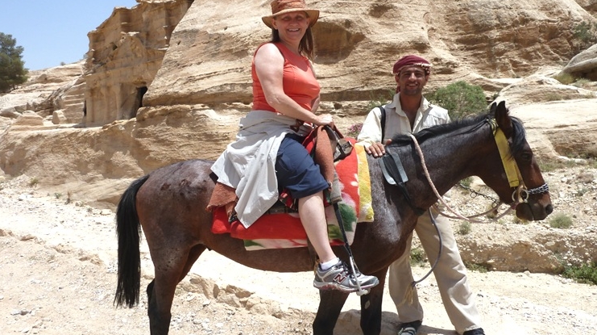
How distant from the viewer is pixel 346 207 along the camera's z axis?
2.67 metres

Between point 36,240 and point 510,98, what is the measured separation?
10.00 m

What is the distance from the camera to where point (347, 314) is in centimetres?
391

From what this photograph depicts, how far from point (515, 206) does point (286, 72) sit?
5.51 feet

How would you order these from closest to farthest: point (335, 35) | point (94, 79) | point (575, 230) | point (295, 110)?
point (295, 110) → point (575, 230) → point (335, 35) → point (94, 79)

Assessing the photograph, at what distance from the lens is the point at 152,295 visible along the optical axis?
3.43 metres

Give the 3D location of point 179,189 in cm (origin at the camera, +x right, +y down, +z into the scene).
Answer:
(-86, 16, 320)

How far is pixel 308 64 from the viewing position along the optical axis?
2890 millimetres

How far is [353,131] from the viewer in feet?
31.1

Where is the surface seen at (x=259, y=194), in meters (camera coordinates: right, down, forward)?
(-0.24, 0.16, 2.66)

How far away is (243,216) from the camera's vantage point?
2730mm

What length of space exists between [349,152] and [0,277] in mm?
5762

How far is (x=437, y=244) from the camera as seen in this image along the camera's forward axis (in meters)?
3.53

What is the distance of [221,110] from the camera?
1122 cm

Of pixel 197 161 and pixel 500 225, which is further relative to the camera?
pixel 500 225

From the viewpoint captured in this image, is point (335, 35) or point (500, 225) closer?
point (500, 225)

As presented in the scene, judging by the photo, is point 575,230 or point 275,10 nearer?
point 275,10

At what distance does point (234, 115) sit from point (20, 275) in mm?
6031

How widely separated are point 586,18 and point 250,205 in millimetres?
13552

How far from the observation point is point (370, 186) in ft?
9.06

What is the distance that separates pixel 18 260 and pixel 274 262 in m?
5.63

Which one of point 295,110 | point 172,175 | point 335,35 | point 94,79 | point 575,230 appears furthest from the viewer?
point 94,79

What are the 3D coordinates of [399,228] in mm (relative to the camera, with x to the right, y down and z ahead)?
(648, 393, 2843)
